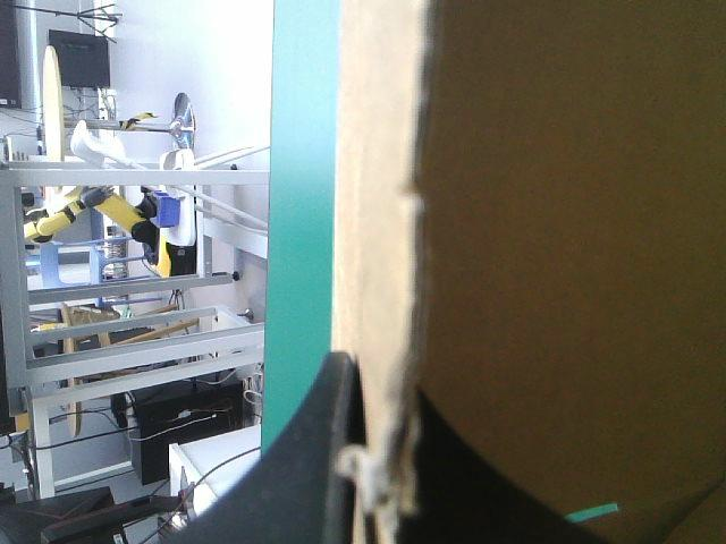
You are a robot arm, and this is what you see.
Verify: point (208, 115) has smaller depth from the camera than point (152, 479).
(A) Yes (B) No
(B)
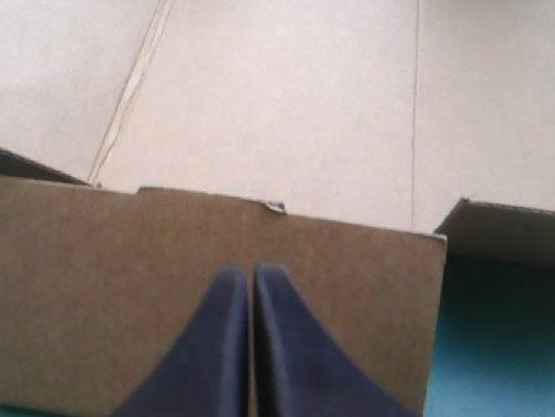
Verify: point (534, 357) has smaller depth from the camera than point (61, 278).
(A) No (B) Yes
(A)
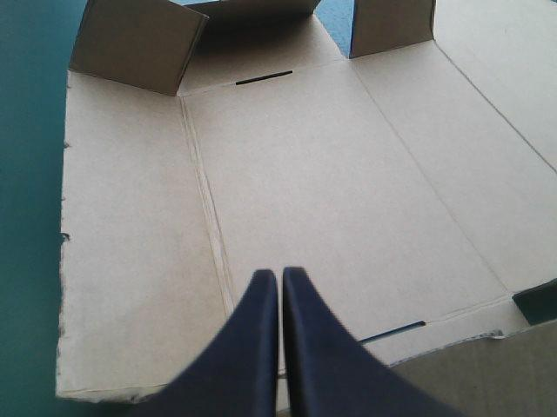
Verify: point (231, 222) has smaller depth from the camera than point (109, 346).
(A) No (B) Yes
(A)
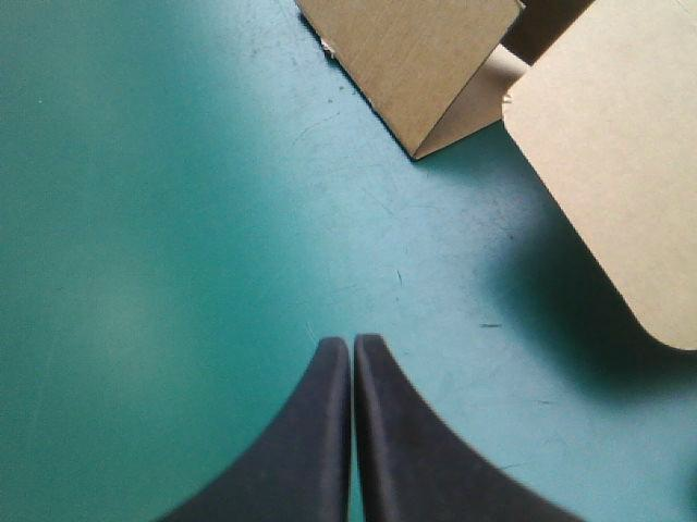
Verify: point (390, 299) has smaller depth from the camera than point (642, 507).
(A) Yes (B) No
(B)
